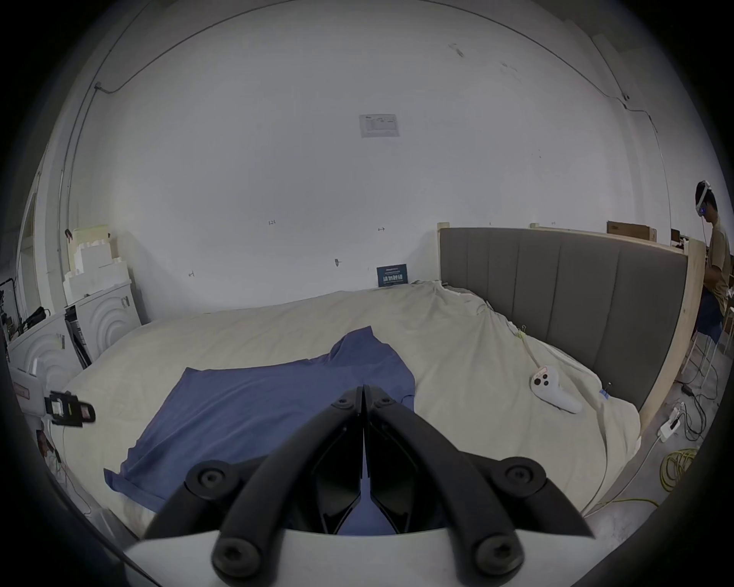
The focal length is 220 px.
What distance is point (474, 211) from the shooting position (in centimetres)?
120.6

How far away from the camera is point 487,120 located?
3.371ft

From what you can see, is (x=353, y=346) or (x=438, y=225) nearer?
(x=353, y=346)

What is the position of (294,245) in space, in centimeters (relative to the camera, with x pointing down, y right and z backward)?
(-27.5, -41.0, -115.6)

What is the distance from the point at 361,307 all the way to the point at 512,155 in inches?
59.05

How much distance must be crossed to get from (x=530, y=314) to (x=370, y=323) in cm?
51.7

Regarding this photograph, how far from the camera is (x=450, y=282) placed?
41.33 inches

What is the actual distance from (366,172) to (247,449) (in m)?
1.27

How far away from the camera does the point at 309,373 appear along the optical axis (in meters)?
0.51

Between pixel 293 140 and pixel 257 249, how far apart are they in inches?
26.17

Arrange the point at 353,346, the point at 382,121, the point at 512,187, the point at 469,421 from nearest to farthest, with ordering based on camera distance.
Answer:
the point at 469,421 < the point at 353,346 < the point at 382,121 < the point at 512,187

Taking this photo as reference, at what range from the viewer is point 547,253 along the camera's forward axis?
0.41 meters

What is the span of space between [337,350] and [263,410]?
255 mm

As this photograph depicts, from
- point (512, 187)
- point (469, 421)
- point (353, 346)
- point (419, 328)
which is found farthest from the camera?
point (512, 187)

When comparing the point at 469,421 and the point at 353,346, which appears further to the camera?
the point at 353,346

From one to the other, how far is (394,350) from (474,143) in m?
1.38

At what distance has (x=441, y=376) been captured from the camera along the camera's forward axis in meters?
0.44

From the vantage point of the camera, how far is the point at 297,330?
0.77 meters

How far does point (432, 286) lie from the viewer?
106.4cm

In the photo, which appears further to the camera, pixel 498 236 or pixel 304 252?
pixel 304 252

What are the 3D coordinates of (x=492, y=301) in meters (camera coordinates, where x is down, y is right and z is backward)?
(0.025, 0.444, -0.690)

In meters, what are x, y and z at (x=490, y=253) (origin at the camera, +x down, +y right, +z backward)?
(-0.143, 0.430, -0.675)

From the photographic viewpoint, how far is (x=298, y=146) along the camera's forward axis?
100.3 cm
